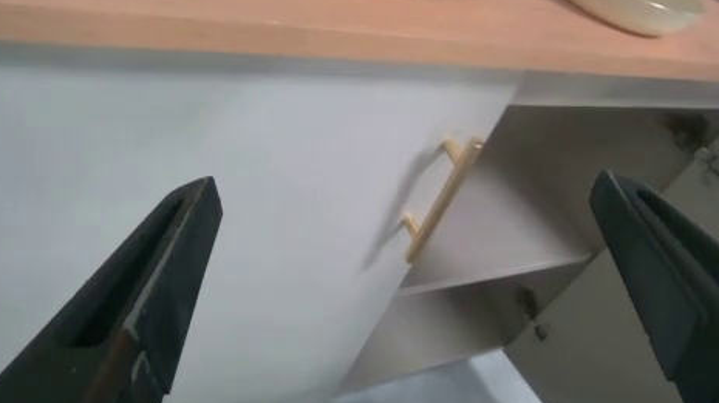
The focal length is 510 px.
<question>What's the as-the-crow-flies distance from the spot at pixel [606, 289] to the spot at pixel [447, 186] (millimeters)? Leave out the unit.</question>
<answer>488</answer>
<question>The spot at pixel [412, 312] and the spot at pixel [373, 280]: which is further from the camera?</question>
<answer>spot at pixel [412, 312]</answer>
<question>Determine whether the spot at pixel [395, 36] is positioned farther from the camera than the spot at pixel [606, 289].</question>
<answer>No</answer>
